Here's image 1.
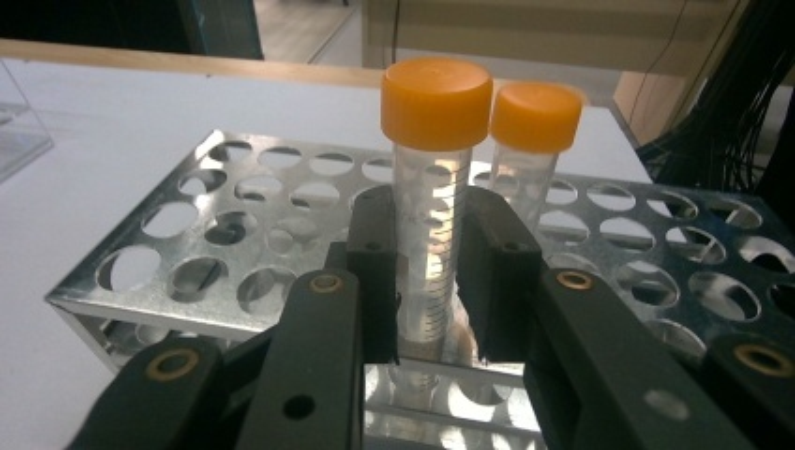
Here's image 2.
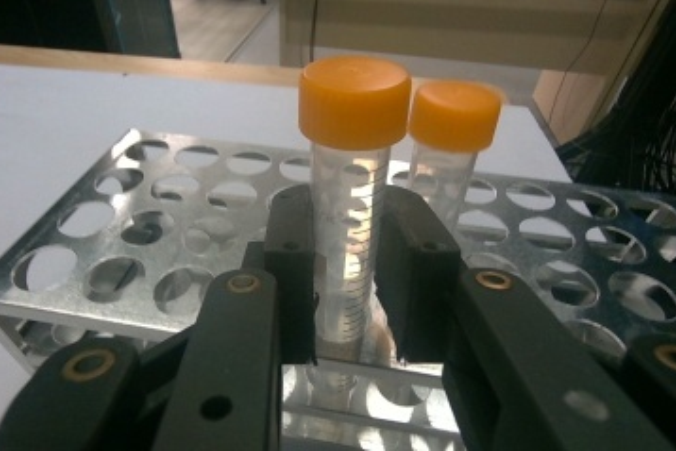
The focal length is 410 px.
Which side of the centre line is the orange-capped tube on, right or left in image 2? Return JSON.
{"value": "right"}
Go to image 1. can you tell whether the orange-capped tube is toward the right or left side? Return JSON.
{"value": "right"}
